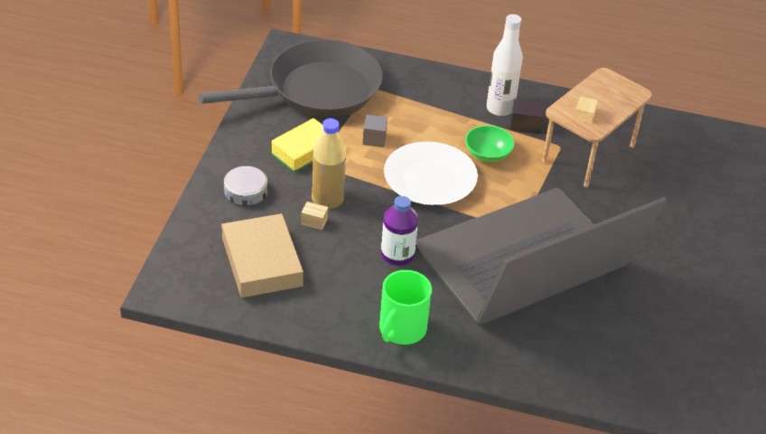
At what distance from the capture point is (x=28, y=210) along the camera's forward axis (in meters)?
3.865

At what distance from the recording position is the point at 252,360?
138.49 inches

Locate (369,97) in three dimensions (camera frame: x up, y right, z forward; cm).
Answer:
(25.1, -2.7, 286.8)

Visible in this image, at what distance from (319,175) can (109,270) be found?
126.9cm

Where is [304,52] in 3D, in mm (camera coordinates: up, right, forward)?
(359, -171, 2996)

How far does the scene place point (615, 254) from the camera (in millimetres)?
2537

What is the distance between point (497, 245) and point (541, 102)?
16.27 inches

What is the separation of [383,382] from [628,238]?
1.151 metres

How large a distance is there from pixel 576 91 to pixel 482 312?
57.7cm

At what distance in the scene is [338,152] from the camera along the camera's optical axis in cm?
259.3

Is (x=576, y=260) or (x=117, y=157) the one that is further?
(x=117, y=157)

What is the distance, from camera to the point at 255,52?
14.586 feet

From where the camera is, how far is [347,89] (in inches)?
116.01

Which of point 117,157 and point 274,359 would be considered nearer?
point 274,359

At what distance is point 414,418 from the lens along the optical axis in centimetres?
341.3

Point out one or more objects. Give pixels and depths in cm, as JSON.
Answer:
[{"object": "cube", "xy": [375, 131], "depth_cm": 279.7}, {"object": "plate", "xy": [430, 173], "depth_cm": 276.9}]

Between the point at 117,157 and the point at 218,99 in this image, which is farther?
the point at 117,157

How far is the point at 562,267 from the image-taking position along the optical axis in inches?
96.51
